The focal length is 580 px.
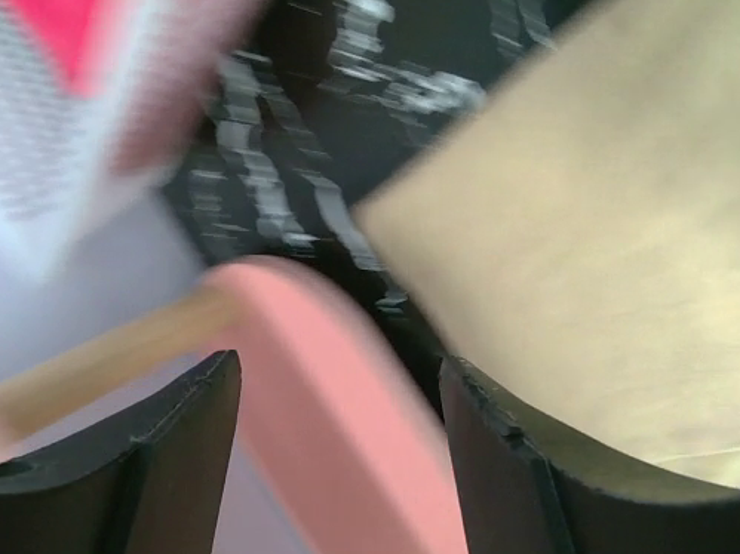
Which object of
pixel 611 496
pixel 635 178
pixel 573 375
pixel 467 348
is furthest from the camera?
pixel 467 348

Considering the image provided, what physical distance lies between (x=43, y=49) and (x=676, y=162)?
1.341 feet

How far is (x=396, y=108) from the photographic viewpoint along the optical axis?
0.26 m

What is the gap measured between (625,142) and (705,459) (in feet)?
0.42

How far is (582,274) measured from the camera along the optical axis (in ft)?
0.76

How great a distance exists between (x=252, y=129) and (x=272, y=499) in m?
0.27

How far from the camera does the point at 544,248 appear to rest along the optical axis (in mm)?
238

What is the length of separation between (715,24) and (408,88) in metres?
0.11

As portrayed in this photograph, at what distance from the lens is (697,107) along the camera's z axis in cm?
18.7

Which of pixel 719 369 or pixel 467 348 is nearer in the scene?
pixel 719 369

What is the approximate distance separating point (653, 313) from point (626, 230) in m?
0.03

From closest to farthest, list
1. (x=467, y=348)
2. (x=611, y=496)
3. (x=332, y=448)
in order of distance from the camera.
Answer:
(x=611, y=496) → (x=467, y=348) → (x=332, y=448)

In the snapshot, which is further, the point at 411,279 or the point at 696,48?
the point at 411,279

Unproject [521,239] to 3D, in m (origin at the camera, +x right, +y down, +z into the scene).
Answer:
(0.063, -0.016, 0.244)

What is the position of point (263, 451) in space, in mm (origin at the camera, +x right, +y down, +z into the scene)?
(-75, 122, 399)

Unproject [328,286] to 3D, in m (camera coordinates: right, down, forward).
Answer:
(-0.022, 0.005, 0.308)

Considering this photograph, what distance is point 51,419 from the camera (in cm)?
27.3

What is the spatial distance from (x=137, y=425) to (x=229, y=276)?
25.4 cm

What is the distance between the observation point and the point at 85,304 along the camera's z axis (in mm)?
395

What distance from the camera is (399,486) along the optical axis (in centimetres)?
31.4

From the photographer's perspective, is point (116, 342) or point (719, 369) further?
point (116, 342)

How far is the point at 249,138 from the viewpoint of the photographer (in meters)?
0.33

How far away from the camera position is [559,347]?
0.25m
